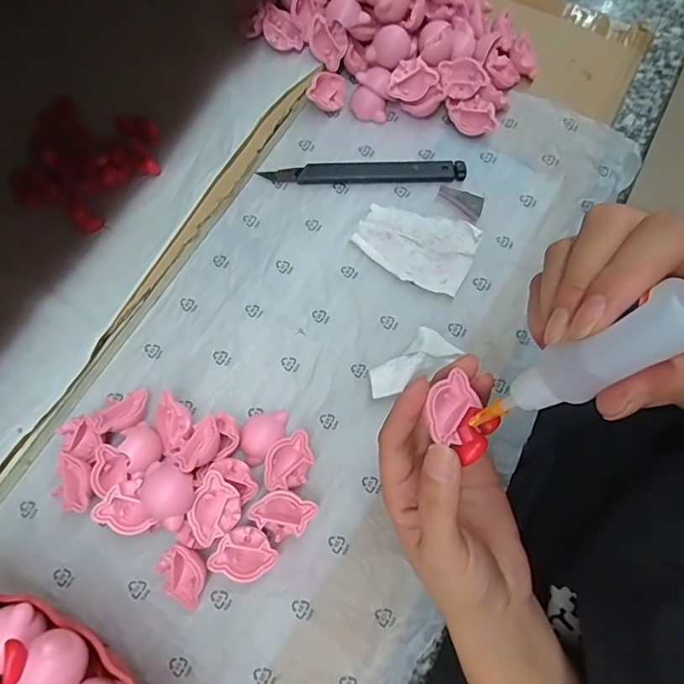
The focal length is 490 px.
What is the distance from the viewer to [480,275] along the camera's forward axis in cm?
33.6

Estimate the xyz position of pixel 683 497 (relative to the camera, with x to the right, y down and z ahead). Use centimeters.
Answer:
(17.7, 8.0, 25.2)

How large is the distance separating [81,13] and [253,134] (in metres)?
0.276

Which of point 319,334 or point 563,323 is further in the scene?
point 319,334

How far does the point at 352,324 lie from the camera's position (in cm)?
32.4

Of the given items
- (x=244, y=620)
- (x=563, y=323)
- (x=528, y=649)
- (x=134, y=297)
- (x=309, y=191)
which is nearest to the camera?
(x=563, y=323)

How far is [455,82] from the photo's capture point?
1.196ft

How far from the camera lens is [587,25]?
16.39 inches

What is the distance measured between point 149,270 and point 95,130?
0.120 meters

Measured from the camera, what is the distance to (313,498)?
28.8cm

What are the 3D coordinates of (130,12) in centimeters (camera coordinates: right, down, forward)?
(-19.9, -31.1, 45.7)

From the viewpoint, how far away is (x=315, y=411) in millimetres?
306

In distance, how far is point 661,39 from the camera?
0.423 meters

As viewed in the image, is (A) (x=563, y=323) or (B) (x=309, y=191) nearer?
(A) (x=563, y=323)

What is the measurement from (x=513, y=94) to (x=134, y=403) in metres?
0.364

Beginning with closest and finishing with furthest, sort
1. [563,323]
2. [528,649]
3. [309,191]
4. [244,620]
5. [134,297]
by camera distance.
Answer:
1. [563,323]
2. [528,649]
3. [244,620]
4. [134,297]
5. [309,191]

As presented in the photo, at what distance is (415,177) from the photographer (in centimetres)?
35.9

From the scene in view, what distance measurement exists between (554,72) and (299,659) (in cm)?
45.9

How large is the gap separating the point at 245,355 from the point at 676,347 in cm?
24.0

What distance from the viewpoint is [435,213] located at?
13.81 inches

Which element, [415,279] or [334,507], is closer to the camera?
[334,507]

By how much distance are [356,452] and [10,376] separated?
0.720 feet

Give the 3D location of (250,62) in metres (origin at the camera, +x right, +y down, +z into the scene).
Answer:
(-0.071, -0.217, 0.377)
